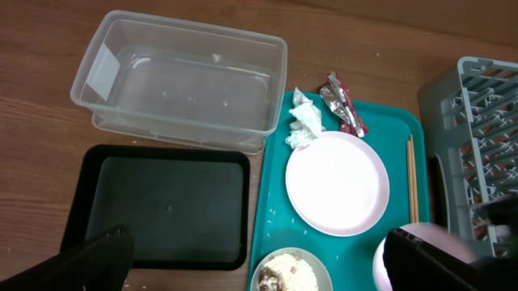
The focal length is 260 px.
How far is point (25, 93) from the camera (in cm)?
48.9
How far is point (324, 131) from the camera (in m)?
0.487
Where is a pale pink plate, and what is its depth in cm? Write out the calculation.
Location: (337, 177)
Opposite edges: (313, 142), (365, 231)
Apparent size = sqrt((365 - 313)^2 + (231 - 142)^2) = 103 px
Real size: about 17.7 cm
Depth = focal length * real size / apparent size = 260 * 17.7 / 103 = 44.7 cm
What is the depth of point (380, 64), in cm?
58.3
